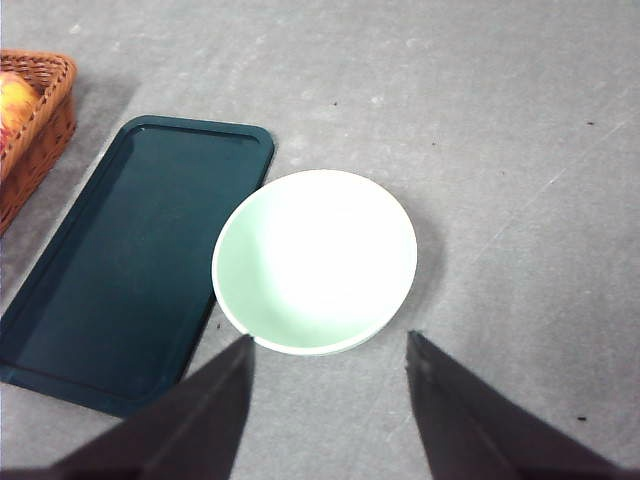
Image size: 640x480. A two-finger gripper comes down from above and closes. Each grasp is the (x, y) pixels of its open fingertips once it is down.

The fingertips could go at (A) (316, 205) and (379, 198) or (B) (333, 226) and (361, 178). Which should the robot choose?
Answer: B

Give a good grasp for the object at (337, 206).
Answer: [[347, 233], [399, 196]]

